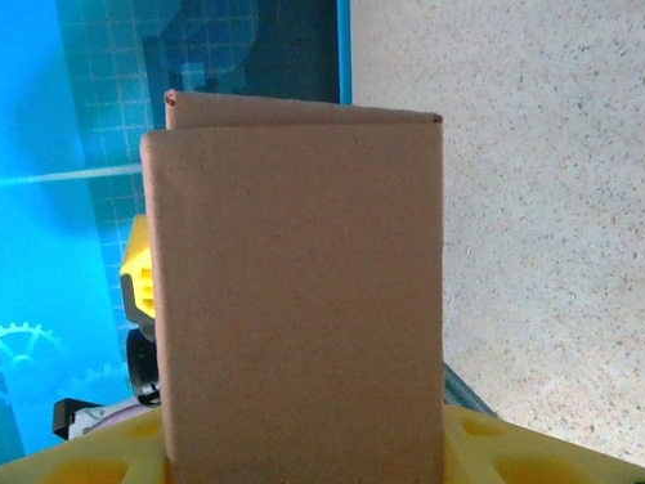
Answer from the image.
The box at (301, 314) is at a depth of 2.8 inches.
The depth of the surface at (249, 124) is 2.7 inches.
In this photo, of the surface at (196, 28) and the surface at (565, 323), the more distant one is the surface at (196, 28).
